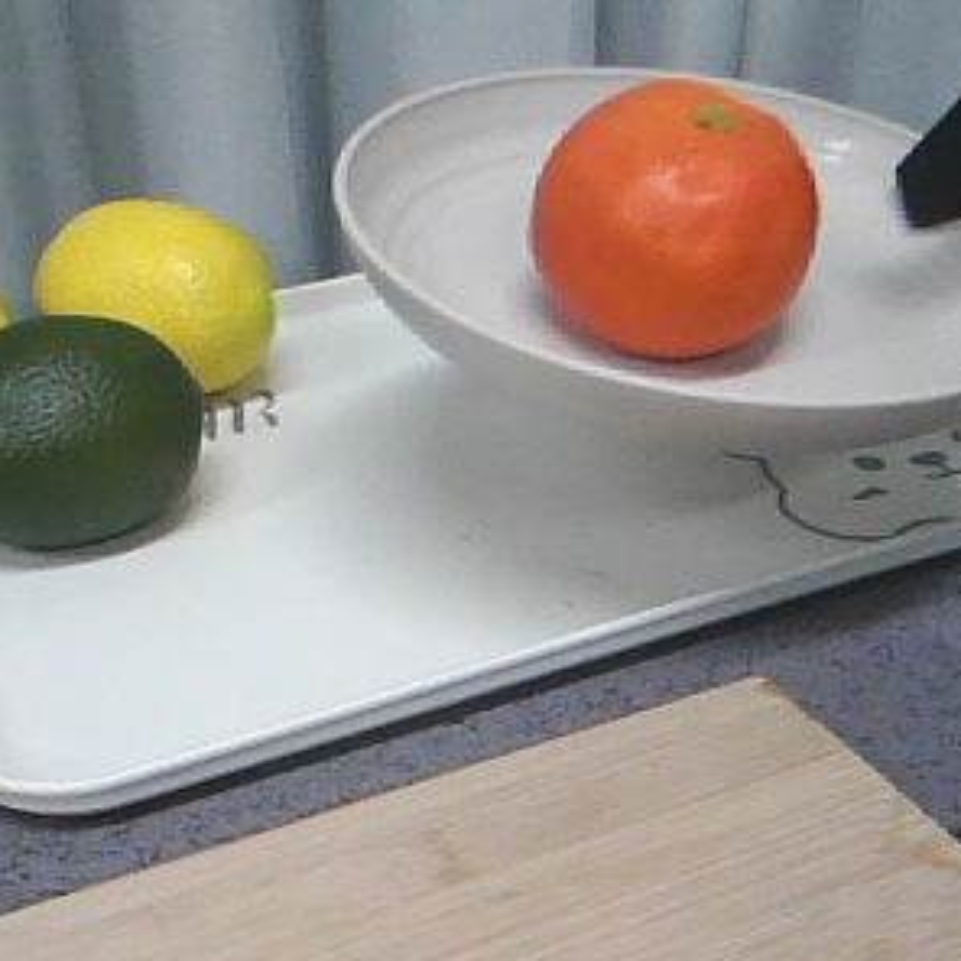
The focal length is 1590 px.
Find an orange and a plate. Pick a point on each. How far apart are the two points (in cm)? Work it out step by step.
Orange: at (676, 196), depth: about 38.5 cm
Plate: at (913, 326), depth: about 44.4 cm
Difference across the image: about 7.7 cm
Depth difference = 44.4 - 38.5 = 5.9 cm
Total distance = sqrt(difference across the image^2 + depth difference^2) = sqrt(7.7^2 + 5.9^2) = 9.7 cm
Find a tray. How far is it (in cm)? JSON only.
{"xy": [400, 543], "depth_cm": 46.7}
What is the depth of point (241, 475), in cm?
50.6
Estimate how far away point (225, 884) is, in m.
0.330
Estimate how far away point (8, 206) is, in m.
0.600
